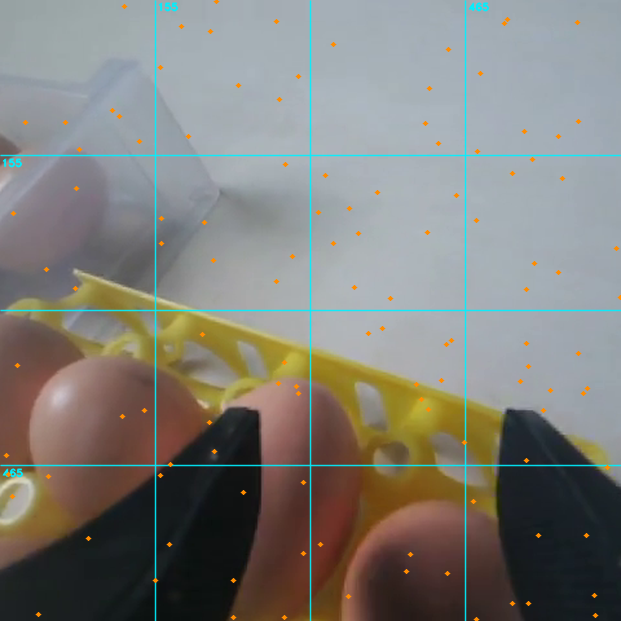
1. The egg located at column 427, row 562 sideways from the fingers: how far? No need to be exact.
right: 9 millimetres
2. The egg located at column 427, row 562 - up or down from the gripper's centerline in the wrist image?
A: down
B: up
A: down
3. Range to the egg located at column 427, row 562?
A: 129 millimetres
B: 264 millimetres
A: 129 millimetres
